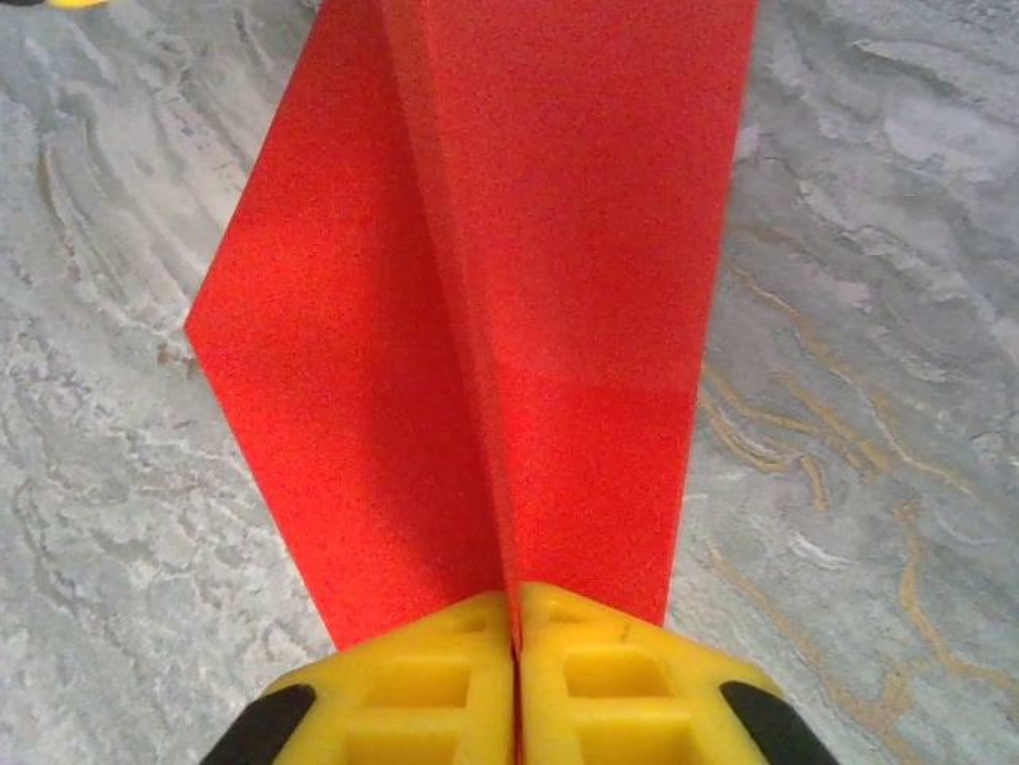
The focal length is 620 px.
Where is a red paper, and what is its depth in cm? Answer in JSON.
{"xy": [567, 126], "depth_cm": 12.1}
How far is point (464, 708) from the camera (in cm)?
6.0
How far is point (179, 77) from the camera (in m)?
0.145
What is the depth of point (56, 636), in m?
0.106
